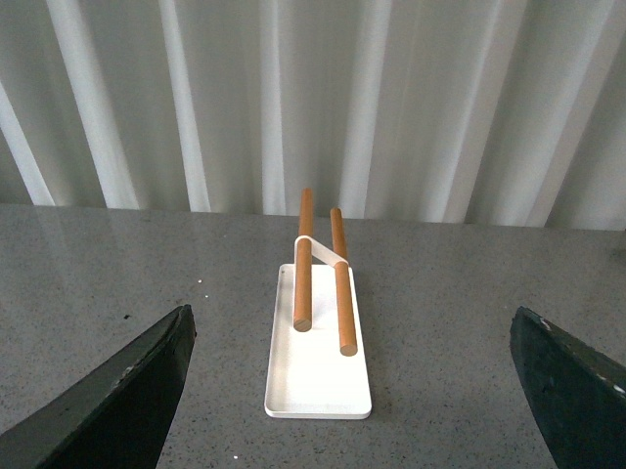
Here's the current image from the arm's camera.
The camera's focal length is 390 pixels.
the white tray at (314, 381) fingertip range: 13.1 in.
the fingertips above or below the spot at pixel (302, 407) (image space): Above.
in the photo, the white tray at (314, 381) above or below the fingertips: Below.
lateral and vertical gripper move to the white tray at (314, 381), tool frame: Left 0.3 in; down 10.4 in.
